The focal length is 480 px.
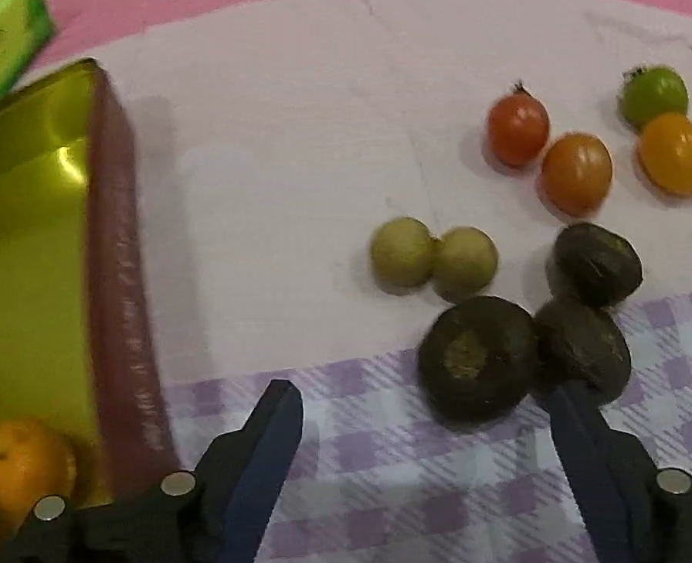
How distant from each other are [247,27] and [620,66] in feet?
0.762

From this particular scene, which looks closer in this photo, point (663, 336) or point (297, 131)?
point (663, 336)

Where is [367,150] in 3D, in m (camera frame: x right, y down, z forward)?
(0.009, -0.059, 0.211)

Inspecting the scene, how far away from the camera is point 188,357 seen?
173 millimetres

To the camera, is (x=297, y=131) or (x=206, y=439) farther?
(x=297, y=131)

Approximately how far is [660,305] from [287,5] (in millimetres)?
281

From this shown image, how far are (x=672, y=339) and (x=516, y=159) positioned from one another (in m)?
0.102

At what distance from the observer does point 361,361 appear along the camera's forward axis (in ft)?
0.544

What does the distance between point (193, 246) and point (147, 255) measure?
0.022 m

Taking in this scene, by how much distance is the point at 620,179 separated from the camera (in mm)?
194

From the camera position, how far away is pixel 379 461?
5.90 inches

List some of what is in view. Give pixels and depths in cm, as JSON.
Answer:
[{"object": "orange tomato", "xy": [577, 173], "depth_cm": 16.8}, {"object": "red tomato", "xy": [517, 131], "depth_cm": 18.2}, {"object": "green fruit", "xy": [654, 96], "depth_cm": 18.4}]

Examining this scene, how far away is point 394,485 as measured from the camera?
14.6 centimetres

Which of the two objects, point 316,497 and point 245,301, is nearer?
point 316,497

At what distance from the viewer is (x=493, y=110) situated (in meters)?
0.189

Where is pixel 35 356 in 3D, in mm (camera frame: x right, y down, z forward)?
(-139, 33, 177)

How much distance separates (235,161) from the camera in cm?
21.5

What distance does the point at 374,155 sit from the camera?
0.209 m
